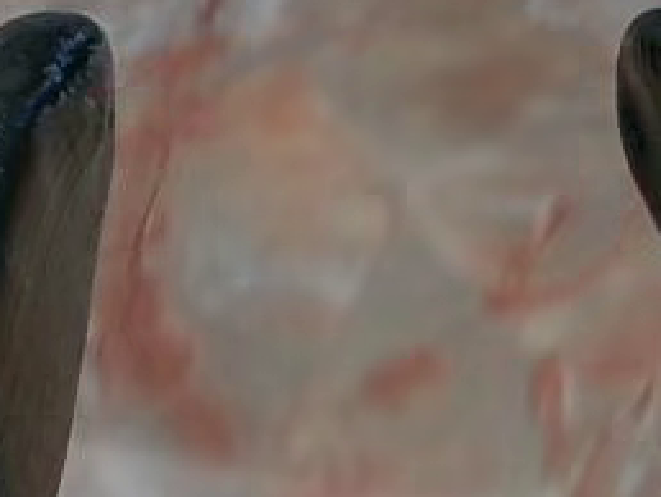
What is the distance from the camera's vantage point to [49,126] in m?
0.07

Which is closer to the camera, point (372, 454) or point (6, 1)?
point (372, 454)

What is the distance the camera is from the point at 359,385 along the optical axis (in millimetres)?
288

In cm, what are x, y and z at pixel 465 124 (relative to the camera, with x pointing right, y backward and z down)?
(5.1, -40.4, -4.8)

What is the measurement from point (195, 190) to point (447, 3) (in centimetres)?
19.5

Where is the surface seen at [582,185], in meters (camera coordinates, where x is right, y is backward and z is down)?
(0.084, -0.358, -0.022)

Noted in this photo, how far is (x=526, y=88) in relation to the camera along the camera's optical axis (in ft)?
1.39

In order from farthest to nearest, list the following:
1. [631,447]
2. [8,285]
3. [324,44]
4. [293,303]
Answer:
[324,44], [293,303], [631,447], [8,285]

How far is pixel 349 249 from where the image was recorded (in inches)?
13.47

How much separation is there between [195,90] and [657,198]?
0.38 meters

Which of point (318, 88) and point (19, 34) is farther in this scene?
point (318, 88)

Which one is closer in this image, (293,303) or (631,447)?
(631,447)

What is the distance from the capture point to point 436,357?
0.29 m

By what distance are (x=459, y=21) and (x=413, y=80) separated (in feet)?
0.22

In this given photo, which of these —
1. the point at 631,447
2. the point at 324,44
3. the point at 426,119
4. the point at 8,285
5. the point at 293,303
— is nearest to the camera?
the point at 8,285

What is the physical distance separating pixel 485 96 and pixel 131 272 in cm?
16.5

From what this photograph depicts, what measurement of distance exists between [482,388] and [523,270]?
53 mm

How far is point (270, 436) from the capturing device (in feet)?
0.91

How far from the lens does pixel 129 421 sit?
28.6 cm

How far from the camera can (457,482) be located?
25.7cm

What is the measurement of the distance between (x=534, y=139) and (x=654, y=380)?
132 millimetres

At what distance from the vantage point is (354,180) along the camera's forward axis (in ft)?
1.24

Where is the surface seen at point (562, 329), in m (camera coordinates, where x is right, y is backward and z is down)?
(0.063, -0.298, 0.021)
